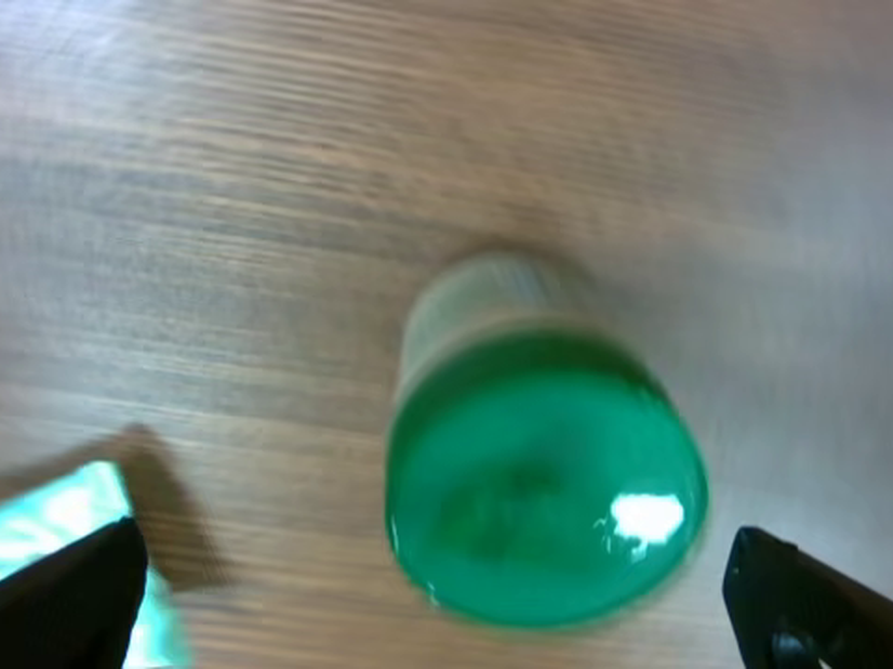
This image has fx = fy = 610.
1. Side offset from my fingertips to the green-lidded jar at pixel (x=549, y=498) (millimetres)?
21 millimeters to the right
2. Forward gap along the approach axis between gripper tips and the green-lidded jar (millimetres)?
18 millimeters
